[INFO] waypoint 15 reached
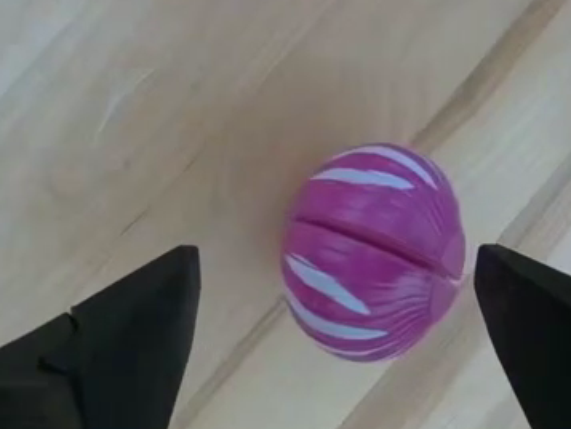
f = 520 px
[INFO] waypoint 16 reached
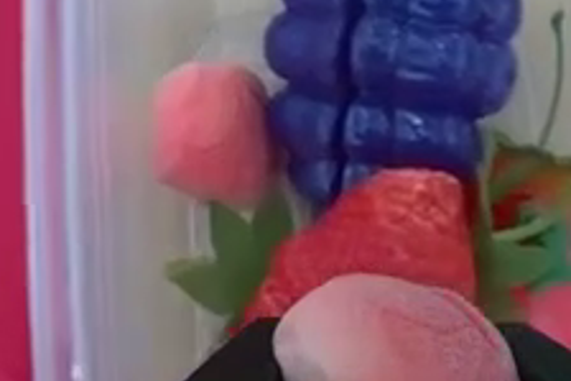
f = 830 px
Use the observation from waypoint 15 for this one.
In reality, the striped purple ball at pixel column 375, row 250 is 0.04 meters wide.
